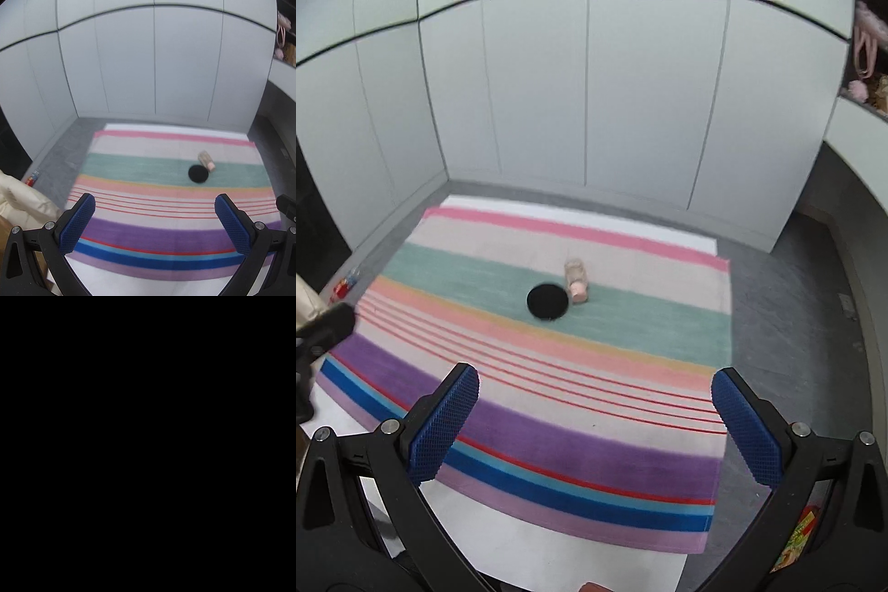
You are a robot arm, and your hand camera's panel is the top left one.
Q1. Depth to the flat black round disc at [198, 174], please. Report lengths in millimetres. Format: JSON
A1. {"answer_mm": 342}

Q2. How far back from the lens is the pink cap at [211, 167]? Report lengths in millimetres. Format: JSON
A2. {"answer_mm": 342}

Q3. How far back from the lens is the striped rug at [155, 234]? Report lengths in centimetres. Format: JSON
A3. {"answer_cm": 25.1}

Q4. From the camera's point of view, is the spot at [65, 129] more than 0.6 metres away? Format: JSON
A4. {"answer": true}

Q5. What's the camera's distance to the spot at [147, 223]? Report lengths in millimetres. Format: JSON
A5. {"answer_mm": 269}

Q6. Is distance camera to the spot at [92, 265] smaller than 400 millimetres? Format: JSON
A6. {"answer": true}

